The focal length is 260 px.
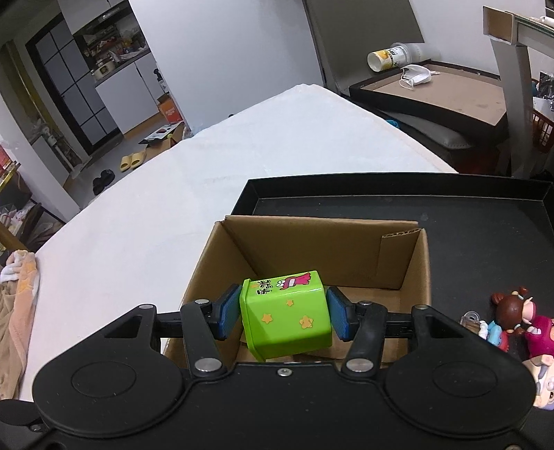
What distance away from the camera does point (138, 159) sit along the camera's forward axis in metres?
1.623

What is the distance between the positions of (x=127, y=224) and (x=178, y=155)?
19.6cm

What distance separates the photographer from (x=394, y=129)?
36.6cm

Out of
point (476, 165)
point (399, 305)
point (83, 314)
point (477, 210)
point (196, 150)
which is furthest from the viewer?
point (196, 150)

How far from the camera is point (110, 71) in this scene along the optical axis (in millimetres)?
1678

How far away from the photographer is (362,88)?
510 millimetres

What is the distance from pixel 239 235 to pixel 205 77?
1364mm

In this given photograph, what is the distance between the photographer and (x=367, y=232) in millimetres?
163

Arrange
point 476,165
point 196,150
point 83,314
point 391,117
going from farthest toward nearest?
point 196,150 → point 391,117 → point 476,165 → point 83,314

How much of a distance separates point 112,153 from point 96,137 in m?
0.722

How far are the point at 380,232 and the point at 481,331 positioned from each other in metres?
0.124

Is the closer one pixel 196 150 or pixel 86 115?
pixel 196 150

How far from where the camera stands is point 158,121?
2090 mm

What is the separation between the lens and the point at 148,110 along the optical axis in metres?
2.096

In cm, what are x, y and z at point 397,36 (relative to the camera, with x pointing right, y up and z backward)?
(34.9, 59.7, -57.7)

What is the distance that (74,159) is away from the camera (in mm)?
2254

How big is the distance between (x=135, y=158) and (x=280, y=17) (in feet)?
4.531

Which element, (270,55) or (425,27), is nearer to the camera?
(425,27)

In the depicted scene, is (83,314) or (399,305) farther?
(83,314)

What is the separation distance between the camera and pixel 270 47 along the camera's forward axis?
47.27 inches

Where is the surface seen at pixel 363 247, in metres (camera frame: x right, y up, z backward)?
(0.055, -0.013, -0.176)

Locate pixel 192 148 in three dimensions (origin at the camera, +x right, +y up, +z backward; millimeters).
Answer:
(-201, 175, -519)

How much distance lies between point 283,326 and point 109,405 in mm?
92
